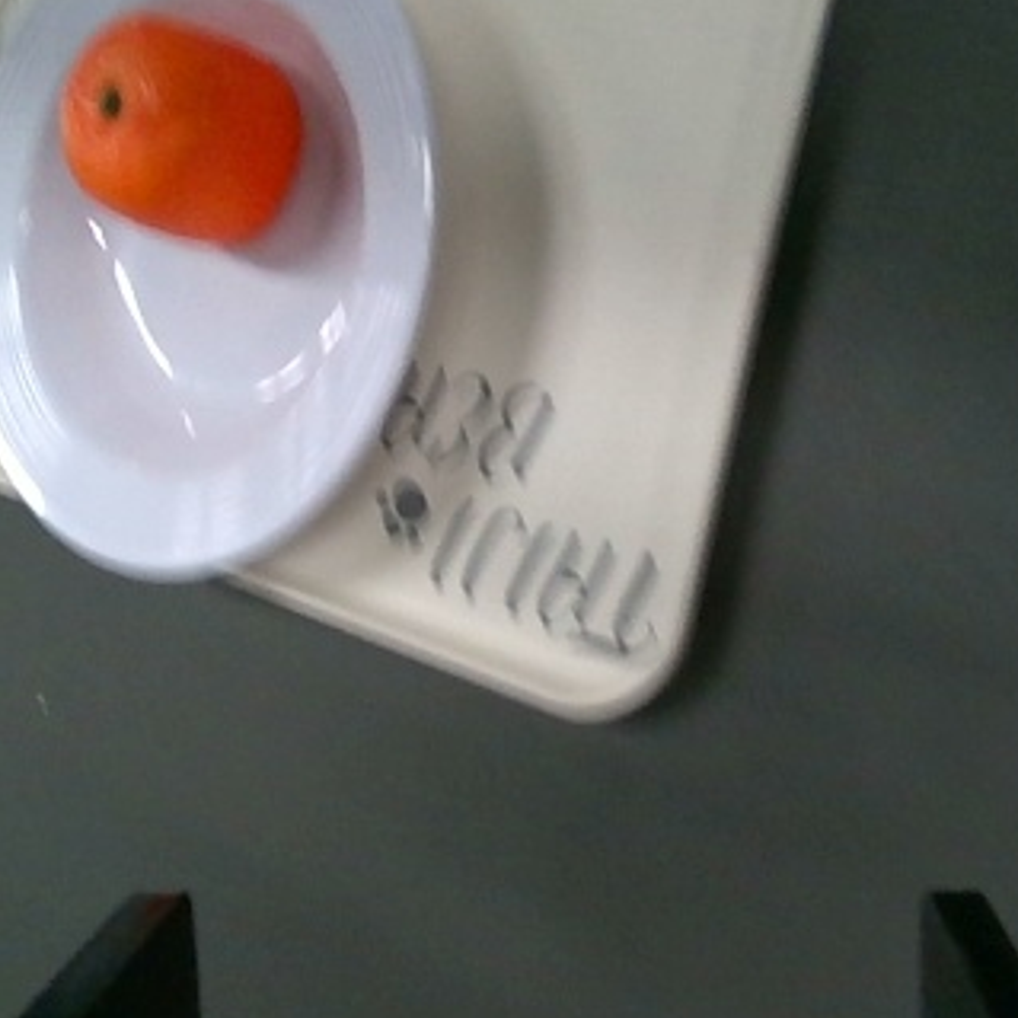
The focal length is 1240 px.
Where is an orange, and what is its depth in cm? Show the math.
Pixel: (183, 132)
Edges: (135, 223), (228, 37)
Apparent span = sqrt((228 - 135)**2 + (223 - 37)**2) = 208 px
True span ~ 6.5 cm
Depth = focal length * true span / apparent span = 1240 * 6.5 / 208 = 38.8 cm
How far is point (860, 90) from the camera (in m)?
0.321
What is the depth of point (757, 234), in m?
0.328
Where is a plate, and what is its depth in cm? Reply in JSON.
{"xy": [196, 448], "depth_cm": 43.0}
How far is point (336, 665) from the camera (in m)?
0.408
